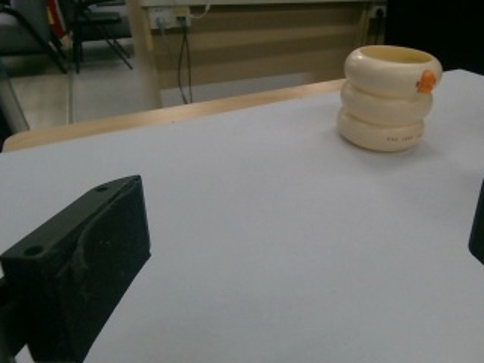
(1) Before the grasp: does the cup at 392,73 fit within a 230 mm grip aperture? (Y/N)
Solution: Y
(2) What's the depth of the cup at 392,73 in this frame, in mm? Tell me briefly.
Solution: It's 326 mm away.
